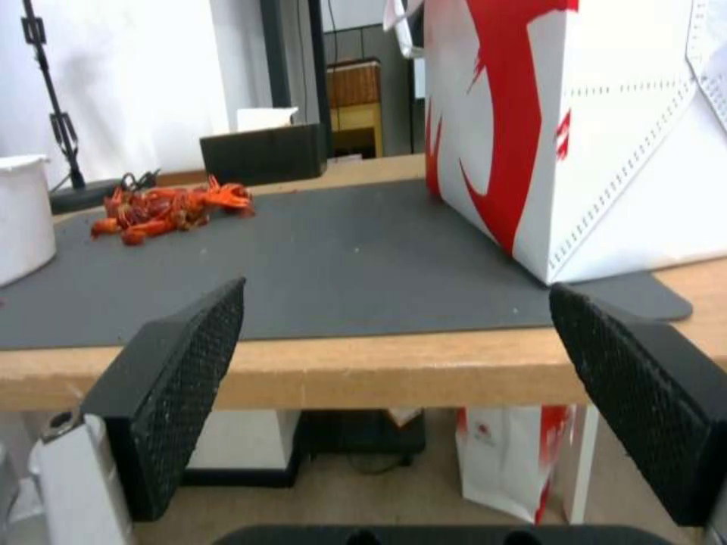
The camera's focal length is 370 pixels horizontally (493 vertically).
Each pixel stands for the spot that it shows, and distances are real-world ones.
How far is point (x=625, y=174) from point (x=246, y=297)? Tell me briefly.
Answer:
Close to 11.2 inches.
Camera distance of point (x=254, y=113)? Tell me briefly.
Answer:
The depth is 29.7 inches.
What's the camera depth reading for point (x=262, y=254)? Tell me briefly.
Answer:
Roughly 15.2 inches from the viewpoint.
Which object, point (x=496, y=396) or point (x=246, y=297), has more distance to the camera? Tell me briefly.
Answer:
Point (x=246, y=297) is the more distant one.
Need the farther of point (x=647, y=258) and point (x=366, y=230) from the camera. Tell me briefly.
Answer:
It would be point (x=366, y=230).
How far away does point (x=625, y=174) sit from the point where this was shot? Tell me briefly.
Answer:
Looks like 9.5 inches.
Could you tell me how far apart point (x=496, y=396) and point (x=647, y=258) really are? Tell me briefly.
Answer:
6.0 inches or so.
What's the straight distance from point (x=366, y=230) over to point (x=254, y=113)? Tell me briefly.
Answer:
It's about 18.2 inches.
